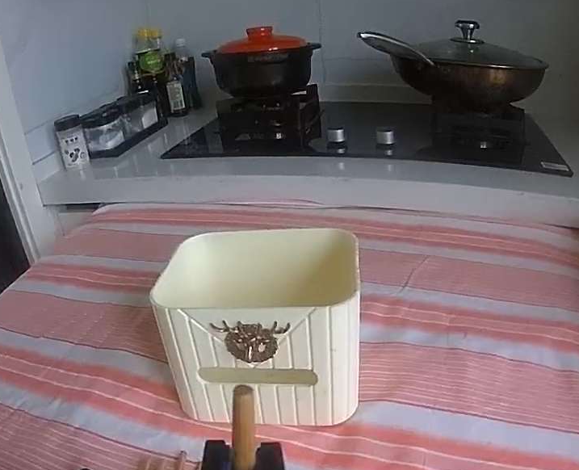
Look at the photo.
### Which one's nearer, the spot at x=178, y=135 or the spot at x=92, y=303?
spot at x=92, y=303

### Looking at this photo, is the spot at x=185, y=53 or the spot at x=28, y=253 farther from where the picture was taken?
spot at x=185, y=53

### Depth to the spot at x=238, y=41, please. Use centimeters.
100.6

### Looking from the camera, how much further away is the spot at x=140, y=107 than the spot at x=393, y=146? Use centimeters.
23.5

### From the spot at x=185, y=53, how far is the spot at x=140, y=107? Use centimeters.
27.2

